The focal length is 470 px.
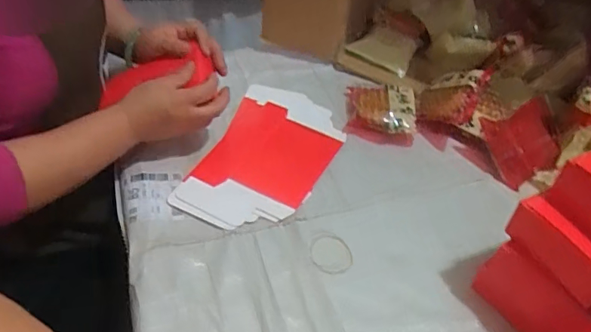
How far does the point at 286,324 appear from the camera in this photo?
47.6cm

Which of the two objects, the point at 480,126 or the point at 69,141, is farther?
the point at 480,126

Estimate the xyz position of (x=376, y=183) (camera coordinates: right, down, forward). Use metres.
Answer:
(0.108, 0.024, 0.625)

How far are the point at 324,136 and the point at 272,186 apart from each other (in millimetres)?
106

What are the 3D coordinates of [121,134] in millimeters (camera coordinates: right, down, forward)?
(-200, -36, 544)

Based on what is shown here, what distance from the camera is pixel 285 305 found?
49.0 cm

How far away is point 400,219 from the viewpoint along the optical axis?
1.915 ft

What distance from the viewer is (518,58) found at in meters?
0.742

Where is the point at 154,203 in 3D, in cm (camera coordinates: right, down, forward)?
(-16.9, 4.5, 56.7)

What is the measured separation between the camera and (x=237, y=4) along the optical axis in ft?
3.987

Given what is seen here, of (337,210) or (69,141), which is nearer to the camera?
(69,141)

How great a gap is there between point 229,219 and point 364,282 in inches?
6.81

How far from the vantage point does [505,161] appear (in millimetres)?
645

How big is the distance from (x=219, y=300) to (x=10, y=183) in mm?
223

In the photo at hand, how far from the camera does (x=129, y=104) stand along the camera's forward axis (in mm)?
556

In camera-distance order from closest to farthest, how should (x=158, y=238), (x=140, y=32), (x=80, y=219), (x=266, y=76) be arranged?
(x=158, y=238) → (x=80, y=219) → (x=140, y=32) → (x=266, y=76)

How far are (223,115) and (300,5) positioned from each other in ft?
2.067

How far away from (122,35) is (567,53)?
26.38 inches

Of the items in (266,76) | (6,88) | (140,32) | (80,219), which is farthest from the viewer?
(266,76)

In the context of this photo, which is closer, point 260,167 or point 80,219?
point 80,219

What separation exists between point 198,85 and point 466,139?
0.424m

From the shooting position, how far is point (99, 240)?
609mm

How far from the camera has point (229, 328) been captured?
0.465 m
